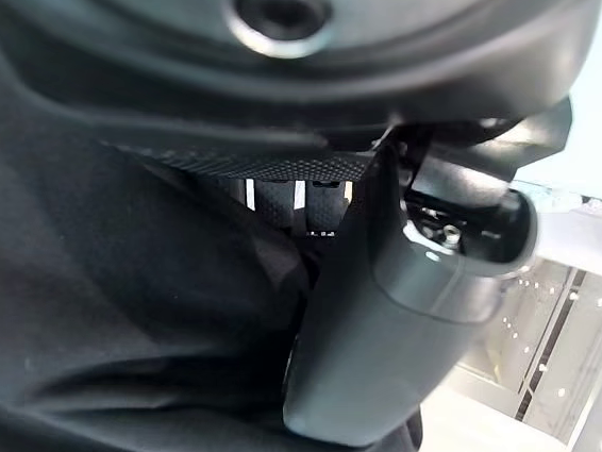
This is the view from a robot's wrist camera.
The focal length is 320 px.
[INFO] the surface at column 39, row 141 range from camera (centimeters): 8
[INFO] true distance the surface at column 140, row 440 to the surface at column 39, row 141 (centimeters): 8
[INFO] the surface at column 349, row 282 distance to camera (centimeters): 8
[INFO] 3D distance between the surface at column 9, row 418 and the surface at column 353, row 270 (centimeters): 10
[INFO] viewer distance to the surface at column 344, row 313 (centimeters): 9
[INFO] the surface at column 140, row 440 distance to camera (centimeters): 8
